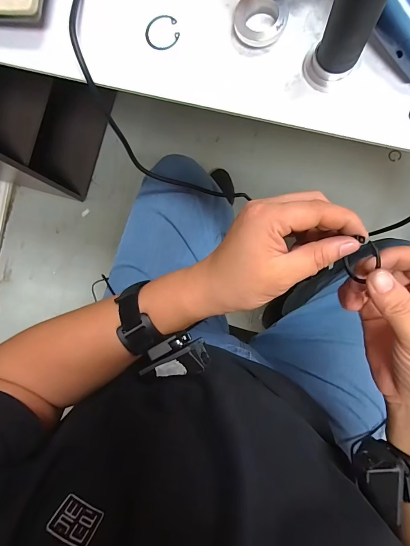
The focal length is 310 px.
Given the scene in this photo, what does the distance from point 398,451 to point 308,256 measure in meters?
0.19

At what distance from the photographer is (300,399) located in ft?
1.25

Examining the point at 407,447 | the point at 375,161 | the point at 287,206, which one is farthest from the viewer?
the point at 375,161

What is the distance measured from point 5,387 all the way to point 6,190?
1107 mm

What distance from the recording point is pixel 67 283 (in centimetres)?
112.1

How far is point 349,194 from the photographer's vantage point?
3.345ft

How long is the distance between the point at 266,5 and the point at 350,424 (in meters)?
0.50

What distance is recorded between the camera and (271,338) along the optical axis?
0.54 metres

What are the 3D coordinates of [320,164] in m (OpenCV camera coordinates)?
(0.378, -0.355, 1.019)

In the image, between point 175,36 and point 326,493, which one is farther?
point 175,36

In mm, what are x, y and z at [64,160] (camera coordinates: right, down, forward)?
(-436, -350, 965)

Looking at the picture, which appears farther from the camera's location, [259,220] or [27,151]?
[27,151]

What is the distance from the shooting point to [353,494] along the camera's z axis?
251 mm

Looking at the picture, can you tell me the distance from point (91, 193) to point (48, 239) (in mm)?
235

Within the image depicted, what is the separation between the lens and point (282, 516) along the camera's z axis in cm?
21.2

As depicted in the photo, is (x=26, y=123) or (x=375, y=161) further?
(x=375, y=161)

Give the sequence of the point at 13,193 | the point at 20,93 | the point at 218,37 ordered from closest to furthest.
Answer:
the point at 218,37, the point at 20,93, the point at 13,193

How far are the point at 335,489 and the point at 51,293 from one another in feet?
3.59

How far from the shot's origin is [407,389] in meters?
0.23

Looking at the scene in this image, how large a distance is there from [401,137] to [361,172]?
78.3 centimetres

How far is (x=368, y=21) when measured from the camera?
0.23 m

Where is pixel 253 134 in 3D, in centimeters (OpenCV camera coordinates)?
(15.9, -45.6, 101.9)

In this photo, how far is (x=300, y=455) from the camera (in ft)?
0.89
